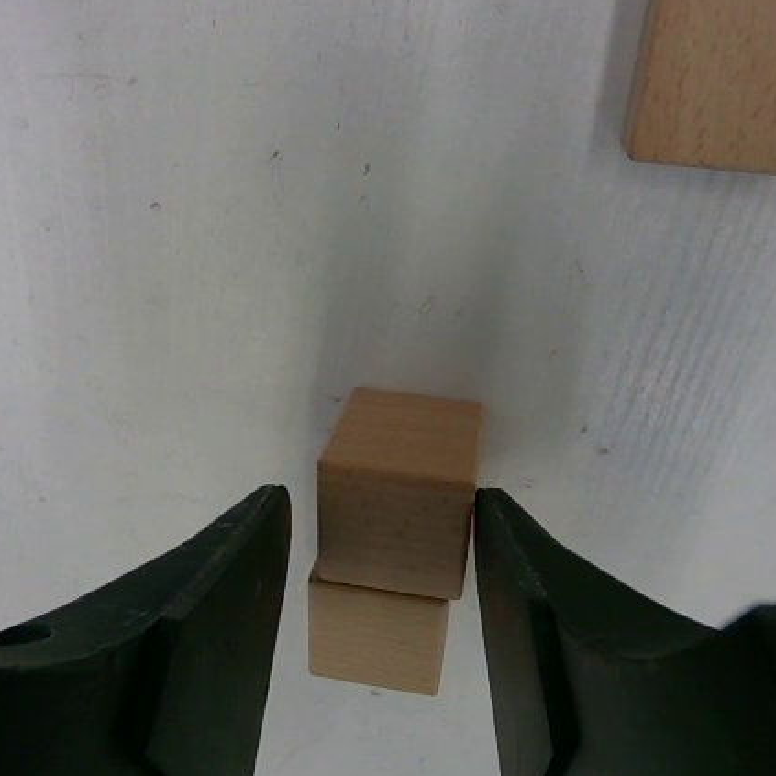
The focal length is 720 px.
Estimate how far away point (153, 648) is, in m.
0.07
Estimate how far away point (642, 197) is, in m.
0.13
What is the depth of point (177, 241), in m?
0.15
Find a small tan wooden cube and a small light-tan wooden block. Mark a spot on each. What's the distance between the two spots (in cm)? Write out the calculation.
Small tan wooden cube: pixel (371, 637), depth ≈ 15.0 cm
Small light-tan wooden block: pixel (751, 59), depth ≈ 10.8 cm
Difference in the image plane ≈ 11.7 cm
Depth difference = 15.0 - 10.8 = 4.2 cm
Distance = √(difference in the image plane² + depth difference²) = √(11.7² + 4.2²) = 12.4 cm
